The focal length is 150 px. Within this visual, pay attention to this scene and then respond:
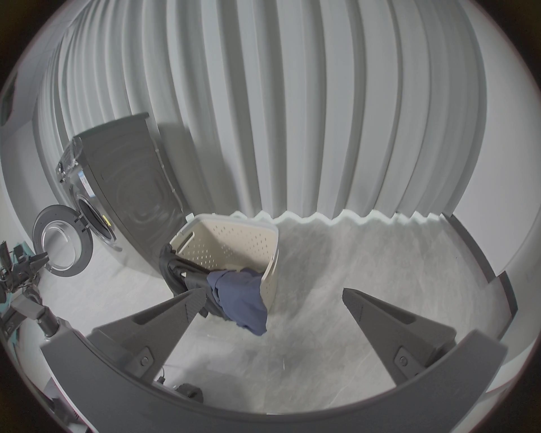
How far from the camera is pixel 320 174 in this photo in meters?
0.859

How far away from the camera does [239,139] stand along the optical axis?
28.53 inches

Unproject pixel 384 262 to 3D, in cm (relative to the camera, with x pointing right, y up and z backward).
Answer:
(64.9, -27.1, -69.1)

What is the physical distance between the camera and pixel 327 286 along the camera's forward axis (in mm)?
645

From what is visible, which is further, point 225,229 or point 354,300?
point 225,229

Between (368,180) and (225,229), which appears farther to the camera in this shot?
(368,180)

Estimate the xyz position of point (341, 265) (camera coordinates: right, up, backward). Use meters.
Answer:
(0.382, -0.269, -0.729)

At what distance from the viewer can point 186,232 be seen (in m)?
0.543

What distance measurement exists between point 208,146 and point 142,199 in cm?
46.8

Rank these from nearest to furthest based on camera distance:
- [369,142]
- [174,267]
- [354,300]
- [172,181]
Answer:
[354,300]
[174,267]
[369,142]
[172,181]

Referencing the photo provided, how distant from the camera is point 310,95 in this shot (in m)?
0.552

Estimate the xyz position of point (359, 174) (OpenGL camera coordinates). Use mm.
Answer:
(559, 263, -822)

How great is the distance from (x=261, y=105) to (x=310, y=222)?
784 mm

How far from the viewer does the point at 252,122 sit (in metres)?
0.705

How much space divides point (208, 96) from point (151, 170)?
0.503 metres

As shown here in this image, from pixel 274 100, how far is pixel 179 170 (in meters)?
0.722

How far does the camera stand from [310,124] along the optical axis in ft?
2.113

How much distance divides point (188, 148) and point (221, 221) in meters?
0.604

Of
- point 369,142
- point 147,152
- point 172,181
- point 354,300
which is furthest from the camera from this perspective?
point 172,181

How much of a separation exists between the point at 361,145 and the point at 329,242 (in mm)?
614

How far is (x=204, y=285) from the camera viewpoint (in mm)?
373

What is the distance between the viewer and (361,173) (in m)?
0.812
